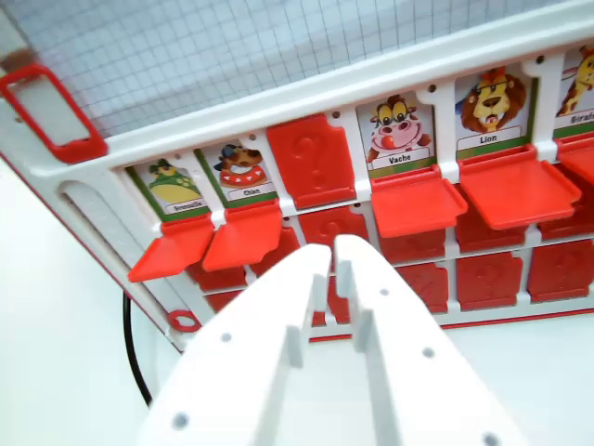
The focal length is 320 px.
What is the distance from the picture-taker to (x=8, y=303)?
262mm

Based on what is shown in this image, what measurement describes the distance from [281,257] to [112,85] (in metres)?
0.095

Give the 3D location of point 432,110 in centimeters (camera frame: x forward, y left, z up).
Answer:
(11.1, -4.6, 3.5)

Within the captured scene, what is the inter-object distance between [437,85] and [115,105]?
0.360 ft

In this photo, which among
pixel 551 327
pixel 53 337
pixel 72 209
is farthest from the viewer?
pixel 53 337

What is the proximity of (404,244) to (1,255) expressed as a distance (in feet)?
1.083

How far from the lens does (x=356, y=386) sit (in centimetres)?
18.8

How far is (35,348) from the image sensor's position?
9.76 inches

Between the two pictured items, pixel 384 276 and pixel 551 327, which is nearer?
pixel 384 276

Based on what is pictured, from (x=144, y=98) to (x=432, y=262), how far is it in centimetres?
13.5

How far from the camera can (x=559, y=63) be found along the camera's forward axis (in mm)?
97

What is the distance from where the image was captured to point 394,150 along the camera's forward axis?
0.402 ft

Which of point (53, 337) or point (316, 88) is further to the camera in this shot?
point (53, 337)

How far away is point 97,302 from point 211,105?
0.670 feet

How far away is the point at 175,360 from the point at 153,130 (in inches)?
6.61

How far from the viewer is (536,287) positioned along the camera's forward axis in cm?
15.0

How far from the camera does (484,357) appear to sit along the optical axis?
0.170m

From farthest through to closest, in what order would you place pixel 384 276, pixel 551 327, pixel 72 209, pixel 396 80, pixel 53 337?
1. pixel 53 337
2. pixel 551 327
3. pixel 72 209
4. pixel 396 80
5. pixel 384 276

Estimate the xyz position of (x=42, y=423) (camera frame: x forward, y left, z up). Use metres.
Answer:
(0.234, 0.190, -0.158)

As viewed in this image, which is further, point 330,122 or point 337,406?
point 337,406

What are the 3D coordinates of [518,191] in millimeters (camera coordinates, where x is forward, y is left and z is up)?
(103, -70, 6)

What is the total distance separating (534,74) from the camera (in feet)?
0.328

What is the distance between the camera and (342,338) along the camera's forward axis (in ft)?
0.619
